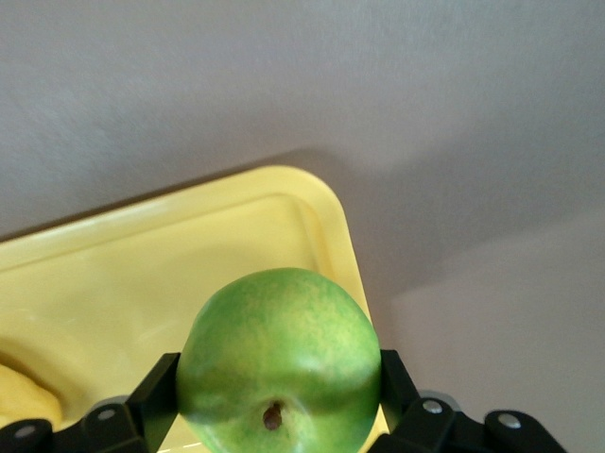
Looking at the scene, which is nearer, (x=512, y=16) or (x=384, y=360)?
(x=384, y=360)

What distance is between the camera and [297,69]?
0.645ft

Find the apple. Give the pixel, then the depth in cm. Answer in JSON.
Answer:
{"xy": [279, 363], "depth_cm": 11.9}

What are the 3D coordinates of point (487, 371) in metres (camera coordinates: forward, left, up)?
(0.287, -0.144, -0.114)

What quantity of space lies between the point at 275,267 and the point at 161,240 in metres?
0.074

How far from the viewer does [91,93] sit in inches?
7.82

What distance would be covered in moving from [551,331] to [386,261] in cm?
14.5

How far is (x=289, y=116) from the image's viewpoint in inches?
8.13

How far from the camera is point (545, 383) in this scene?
293 mm

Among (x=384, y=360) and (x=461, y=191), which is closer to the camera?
(x=384, y=360)

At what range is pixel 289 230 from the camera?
22.9 cm

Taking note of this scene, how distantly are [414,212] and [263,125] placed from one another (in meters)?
0.108

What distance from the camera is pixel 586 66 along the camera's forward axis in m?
0.199

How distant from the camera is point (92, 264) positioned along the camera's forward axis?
23.6 cm

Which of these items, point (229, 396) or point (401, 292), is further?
point (401, 292)

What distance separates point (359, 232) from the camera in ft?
0.775

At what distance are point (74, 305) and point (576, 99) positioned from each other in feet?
1.111

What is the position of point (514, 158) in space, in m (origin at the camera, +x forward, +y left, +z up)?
(0.219, -0.126, 0.042)
